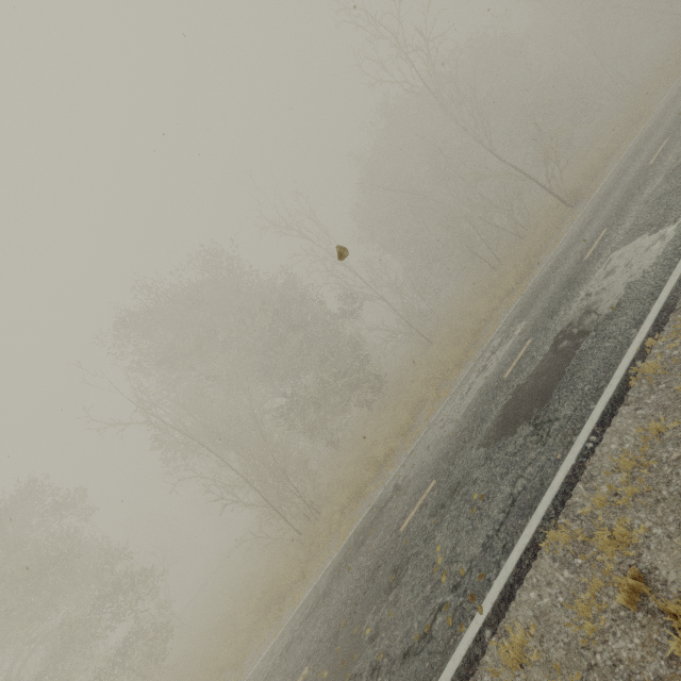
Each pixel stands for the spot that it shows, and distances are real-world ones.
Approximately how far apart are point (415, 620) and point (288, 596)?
361 inches

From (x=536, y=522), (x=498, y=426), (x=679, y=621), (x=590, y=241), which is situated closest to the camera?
(x=679, y=621)

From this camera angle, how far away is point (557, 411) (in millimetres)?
6672

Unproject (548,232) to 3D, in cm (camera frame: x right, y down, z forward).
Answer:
(1095, -568, 1792)

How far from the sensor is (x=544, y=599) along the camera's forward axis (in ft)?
14.5

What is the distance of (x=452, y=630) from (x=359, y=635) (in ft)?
8.75

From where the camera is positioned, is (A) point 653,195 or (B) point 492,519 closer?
(B) point 492,519

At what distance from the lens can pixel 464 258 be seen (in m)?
24.4

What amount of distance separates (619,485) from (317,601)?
868 centimetres

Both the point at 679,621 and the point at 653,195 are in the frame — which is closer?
the point at 679,621

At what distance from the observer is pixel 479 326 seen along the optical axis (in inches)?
653

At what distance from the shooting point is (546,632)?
4.14m

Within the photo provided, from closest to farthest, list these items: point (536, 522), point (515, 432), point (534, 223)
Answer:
1. point (536, 522)
2. point (515, 432)
3. point (534, 223)

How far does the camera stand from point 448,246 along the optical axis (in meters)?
31.2

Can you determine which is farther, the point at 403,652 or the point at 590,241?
the point at 590,241

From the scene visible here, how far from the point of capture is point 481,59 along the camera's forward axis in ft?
102

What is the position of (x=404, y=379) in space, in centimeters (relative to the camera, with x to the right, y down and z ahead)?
(450, 271, 2378)

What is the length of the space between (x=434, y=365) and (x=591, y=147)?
24114 millimetres

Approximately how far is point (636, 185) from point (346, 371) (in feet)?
51.8

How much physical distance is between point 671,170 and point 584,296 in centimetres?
521

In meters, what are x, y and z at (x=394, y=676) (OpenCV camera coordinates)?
(0.85, 5.30, 5.38)
